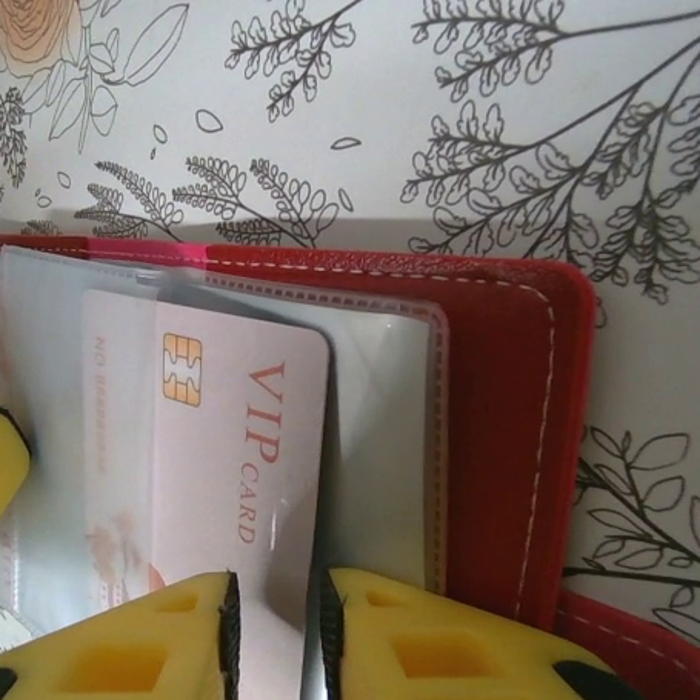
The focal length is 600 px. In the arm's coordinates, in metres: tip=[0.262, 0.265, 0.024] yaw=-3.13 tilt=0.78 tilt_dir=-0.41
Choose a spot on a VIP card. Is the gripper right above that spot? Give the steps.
VIP card: at (240, 446)
Where the gripper would land: (282, 597)
Offset right in the image ≈ -0.007 m
Offset up in the image ≈ 0.023 m
Image right, in the arm's axes = (cos(yaw), sin(yaw)) = (cos(-3.13), sin(-3.13)) = (-1.000, -0.012)
Image up, in the arm's axes = (-sin(yaw), cos(yaw)) = (0.012, -1.000)
Move = offset right * image right + offset up * image up = -0.007 * (-1.000, -0.012) + 0.023 * (0.012, -1.000) = (0.007, -0.023) m
Goal = tip + move = (0.262, 0.265) + (0.007, -0.023) = (0.269, 0.242) m
Distance to move = sqrt(0.007^2 + (-0.023)^2) = 0.024 m
Lined up (within 0.02 m)? 0.024 >= 0.02, so no
